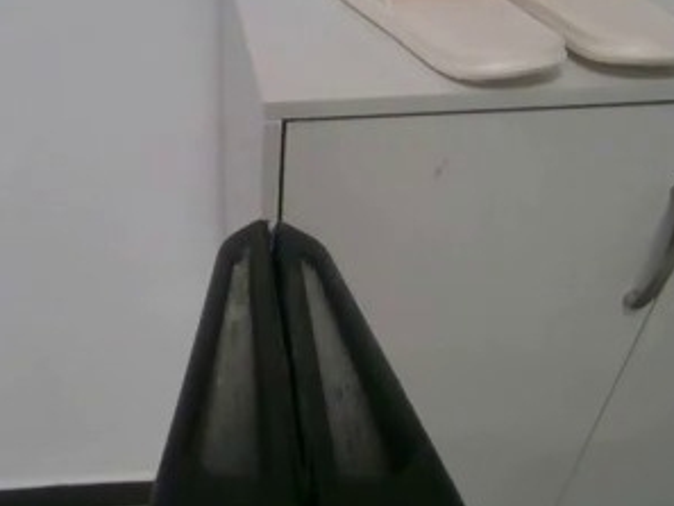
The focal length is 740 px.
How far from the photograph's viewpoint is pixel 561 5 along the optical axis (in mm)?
469

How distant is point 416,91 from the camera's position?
40.3 centimetres

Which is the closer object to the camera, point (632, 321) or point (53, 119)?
point (632, 321)

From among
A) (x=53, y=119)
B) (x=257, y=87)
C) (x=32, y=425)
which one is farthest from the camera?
(x=32, y=425)

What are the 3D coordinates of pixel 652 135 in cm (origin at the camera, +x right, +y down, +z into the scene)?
(17.4, -6.6, 45.8)

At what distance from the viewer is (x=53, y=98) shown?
2.184ft

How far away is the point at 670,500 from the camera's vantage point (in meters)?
0.72

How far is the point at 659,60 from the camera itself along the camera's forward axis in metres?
0.43

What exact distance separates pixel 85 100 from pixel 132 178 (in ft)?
0.30

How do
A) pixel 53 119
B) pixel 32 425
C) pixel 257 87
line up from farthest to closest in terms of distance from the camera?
pixel 32 425 > pixel 53 119 > pixel 257 87

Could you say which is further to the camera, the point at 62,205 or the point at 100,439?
the point at 100,439

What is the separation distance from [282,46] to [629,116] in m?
0.20

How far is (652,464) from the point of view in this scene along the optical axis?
0.67 meters

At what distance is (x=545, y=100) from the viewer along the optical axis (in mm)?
425

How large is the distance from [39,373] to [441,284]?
57.7 cm

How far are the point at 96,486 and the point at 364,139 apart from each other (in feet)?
2.60

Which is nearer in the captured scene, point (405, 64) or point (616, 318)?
point (405, 64)

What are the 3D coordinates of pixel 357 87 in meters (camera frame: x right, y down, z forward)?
(0.008, -0.087, 0.401)

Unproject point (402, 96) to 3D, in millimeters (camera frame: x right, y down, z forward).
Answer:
(31, -81, 400)

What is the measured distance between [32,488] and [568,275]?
0.80 meters

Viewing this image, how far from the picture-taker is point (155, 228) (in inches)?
30.32

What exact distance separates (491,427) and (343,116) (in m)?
0.31

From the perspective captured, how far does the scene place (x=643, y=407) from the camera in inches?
24.45
